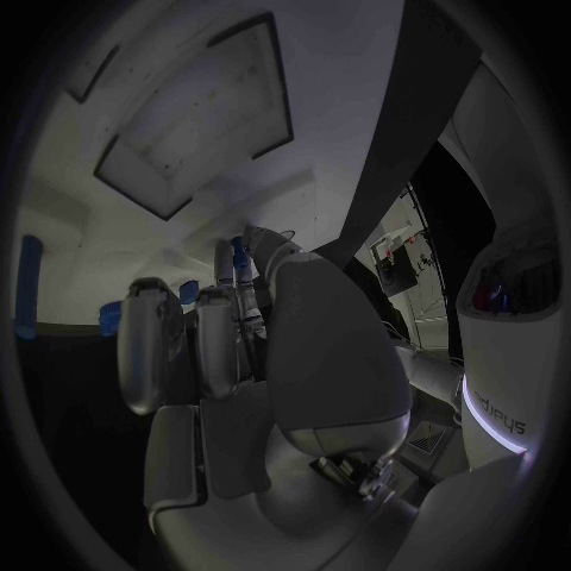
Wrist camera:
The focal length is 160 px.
In the comparison between the surface at <363, 253> and the surface at <157, 242>, the closer to the camera is the surface at <157, 242>.
The distance between the lens and the surface at <388, 240> is 142.5 cm.
Between the surface at <389, 257> and the surface at <332, 209>, the one lying at greater depth is the surface at <389, 257>.
The vector from the surface at <389, 257> to the surface at <363, 253> has a length of 31.4 cm.
The range from the camera to the surface at <321, 209> is 15.3 cm.
The estimated depth of the surface at <319, 152> from the camera is 8.4 cm.
The 3D distance between the surface at <157, 242> and the surface at <332, 209> comes to 16.5 cm.
